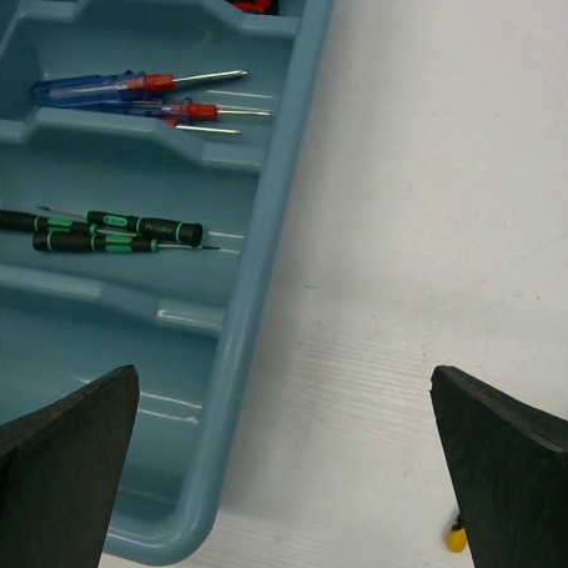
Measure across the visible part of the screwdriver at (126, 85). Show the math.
True size ≈ 19.0 cm
Opposite edges: (33, 96), (247, 72)
Size in pixels = √((247 − 33)² + (96 − 72)²) = 215 px
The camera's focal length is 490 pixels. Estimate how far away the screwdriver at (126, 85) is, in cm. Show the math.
Distance = focal length × true size ÷ size in pixels = 490 × 19.0 ÷ 215 = 43.3 cm
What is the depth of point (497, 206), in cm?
36.8
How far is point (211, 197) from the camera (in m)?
0.37
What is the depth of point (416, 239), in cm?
36.7
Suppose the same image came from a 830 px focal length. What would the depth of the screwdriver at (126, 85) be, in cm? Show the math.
Distance = focal length × true size ÷ size in pixels = 830 × 19.0 ÷ 215 = 73.3 cm
